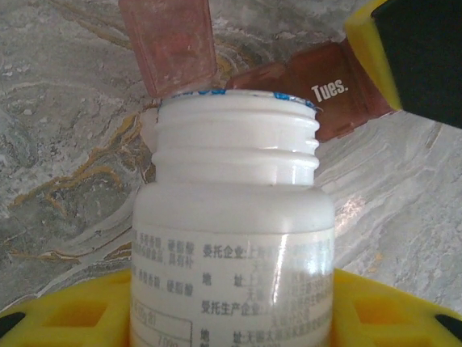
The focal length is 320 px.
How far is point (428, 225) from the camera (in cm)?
17.0
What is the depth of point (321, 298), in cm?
6.2
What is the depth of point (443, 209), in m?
0.172
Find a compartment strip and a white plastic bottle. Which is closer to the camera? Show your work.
Compartment strip: pixel (341, 97), depth ≈ 13.5 cm
White plastic bottle: pixel (235, 234), depth ≈ 5.5 cm
Compare the depths: 5.5 < 13.5
Closer: white plastic bottle
